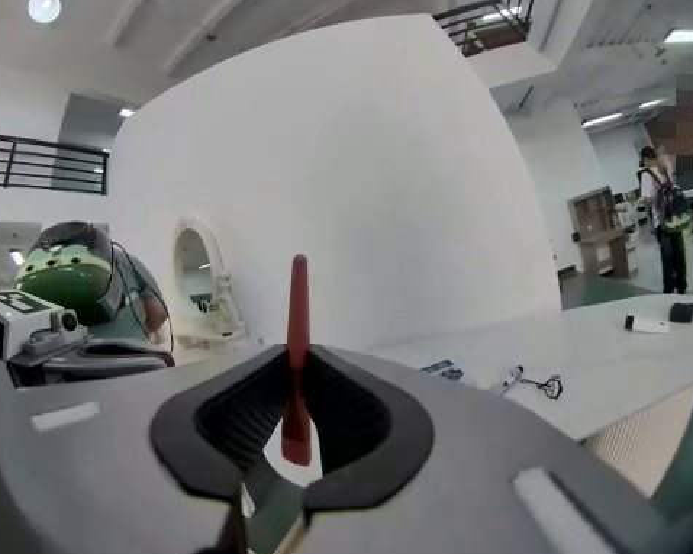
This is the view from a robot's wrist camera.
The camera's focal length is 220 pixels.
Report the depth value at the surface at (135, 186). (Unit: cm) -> 143 cm
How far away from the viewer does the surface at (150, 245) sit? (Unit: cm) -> 140 cm
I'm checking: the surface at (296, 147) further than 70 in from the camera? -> no
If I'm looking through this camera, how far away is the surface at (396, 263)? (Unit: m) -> 0.78 m
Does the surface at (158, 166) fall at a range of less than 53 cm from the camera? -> no
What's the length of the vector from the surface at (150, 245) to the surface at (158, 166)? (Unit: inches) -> 28 in
